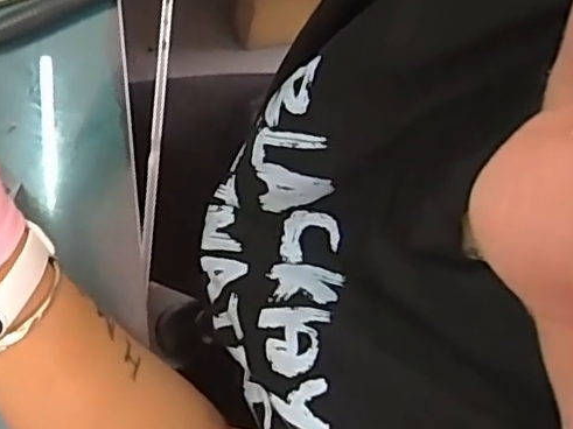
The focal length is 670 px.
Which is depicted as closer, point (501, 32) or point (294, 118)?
point (501, 32)

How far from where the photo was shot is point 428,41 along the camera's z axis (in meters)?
0.257

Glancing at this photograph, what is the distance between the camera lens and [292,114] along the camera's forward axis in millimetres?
315

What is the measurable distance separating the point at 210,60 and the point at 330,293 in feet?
3.373

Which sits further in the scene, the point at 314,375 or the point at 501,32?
the point at 314,375

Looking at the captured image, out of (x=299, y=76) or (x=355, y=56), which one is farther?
(x=299, y=76)

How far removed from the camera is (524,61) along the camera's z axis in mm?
246

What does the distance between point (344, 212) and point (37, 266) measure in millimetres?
146

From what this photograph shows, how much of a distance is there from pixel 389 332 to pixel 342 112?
9.5 centimetres

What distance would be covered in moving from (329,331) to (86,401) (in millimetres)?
117

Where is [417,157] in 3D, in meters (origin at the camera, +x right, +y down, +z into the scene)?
(0.052, -0.023, 0.283)

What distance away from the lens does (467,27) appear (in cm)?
24.8

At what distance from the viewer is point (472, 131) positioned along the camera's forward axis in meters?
0.265

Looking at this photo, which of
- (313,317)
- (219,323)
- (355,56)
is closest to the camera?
(355,56)

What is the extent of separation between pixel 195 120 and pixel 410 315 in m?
0.402

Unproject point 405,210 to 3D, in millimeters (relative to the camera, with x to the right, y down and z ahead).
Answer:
(49, -2, 297)

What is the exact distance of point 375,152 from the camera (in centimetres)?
29.7

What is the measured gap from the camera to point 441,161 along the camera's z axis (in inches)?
10.88

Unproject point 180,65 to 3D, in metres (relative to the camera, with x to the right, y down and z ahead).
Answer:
(-0.200, -0.284, 1.254)

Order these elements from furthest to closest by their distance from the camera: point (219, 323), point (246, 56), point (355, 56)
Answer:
point (246, 56) > point (219, 323) > point (355, 56)

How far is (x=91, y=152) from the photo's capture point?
747mm

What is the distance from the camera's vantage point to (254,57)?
1.307 meters

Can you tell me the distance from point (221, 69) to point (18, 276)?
1.052m
